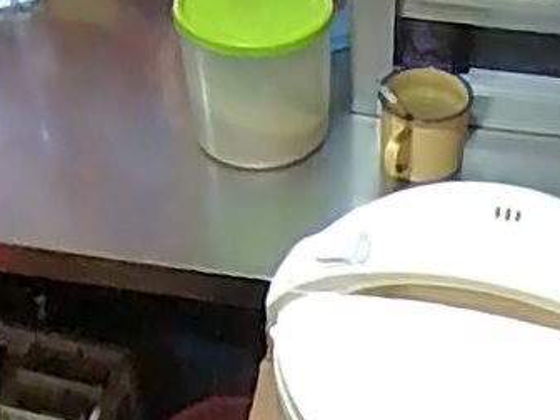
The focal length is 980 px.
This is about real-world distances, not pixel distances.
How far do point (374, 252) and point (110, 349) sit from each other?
80.9 cm

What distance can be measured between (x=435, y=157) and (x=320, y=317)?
31.7cm

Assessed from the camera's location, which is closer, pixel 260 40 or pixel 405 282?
pixel 405 282

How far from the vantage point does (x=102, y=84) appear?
1224 millimetres

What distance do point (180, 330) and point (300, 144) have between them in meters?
0.43

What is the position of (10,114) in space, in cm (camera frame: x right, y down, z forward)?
(-30.4, -11.0, 113.4)

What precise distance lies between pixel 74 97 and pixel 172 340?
0.34 m

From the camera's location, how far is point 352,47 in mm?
1073

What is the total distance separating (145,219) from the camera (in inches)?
41.04

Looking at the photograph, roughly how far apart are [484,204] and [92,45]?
76.3 cm

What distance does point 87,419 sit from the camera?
126.3cm

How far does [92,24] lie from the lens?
4.170 ft

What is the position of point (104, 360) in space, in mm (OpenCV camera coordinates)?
(-228, 196, 1325)

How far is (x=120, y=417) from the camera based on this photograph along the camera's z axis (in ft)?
4.50

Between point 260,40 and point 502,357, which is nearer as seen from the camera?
point 502,357

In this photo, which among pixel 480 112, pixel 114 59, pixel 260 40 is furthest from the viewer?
pixel 114 59

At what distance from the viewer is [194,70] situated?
88.3 cm

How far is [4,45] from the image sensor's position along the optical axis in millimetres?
1175

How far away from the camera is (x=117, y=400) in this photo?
1.32 metres

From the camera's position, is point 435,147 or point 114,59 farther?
point 114,59

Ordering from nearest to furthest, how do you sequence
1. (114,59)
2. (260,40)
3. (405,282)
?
(405,282)
(260,40)
(114,59)

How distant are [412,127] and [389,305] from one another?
0.30 meters

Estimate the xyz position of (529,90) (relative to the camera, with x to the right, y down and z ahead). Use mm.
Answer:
(242, -115, 929)
